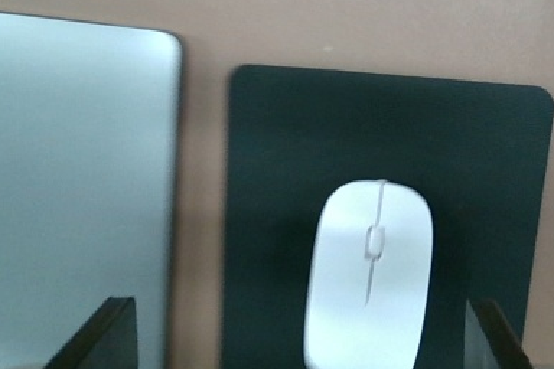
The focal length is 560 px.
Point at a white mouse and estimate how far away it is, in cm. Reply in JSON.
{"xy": [372, 242], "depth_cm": 27.4}
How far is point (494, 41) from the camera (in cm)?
26.7
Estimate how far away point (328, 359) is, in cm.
28.7
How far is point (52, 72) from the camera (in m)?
0.279
